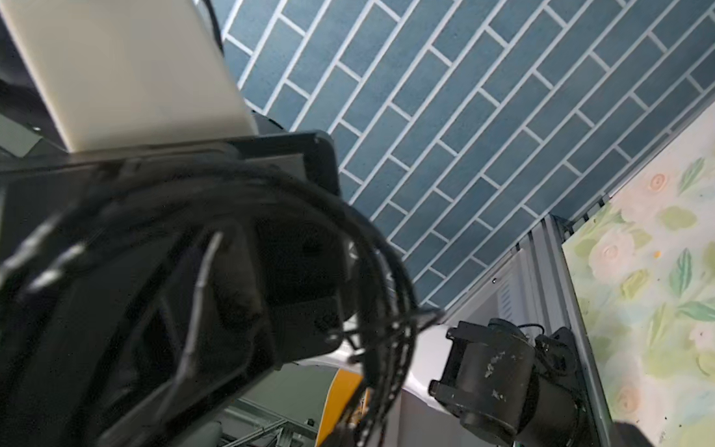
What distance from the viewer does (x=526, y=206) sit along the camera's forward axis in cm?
62.4

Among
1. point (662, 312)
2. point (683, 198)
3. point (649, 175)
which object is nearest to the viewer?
point (662, 312)

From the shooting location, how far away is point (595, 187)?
0.582 m

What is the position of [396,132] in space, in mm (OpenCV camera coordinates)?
(57, -118, 609)

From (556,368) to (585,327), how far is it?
64 millimetres

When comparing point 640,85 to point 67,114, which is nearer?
point 67,114

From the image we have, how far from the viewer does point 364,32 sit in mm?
546

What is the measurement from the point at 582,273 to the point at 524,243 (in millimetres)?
149

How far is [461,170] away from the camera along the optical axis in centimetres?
61.8

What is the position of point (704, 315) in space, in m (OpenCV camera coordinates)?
(0.297, 0.077, 0.324)

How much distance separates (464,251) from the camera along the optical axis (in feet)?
2.281

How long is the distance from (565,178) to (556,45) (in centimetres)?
18.2

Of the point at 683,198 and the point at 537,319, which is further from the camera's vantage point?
the point at 537,319

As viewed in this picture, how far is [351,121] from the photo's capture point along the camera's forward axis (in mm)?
616

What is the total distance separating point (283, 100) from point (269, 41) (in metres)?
0.072

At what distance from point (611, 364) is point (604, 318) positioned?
52 millimetres

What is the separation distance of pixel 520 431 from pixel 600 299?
0.555 feet

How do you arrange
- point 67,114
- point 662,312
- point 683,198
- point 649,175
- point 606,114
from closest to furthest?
point 67,114 → point 662,312 → point 683,198 → point 649,175 → point 606,114

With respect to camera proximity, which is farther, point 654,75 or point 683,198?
point 654,75

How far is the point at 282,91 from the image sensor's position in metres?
0.615

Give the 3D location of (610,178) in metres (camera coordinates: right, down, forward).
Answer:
(0.367, -0.059, 0.571)

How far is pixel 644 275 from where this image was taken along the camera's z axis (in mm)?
403

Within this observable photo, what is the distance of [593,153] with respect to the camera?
0.556 meters
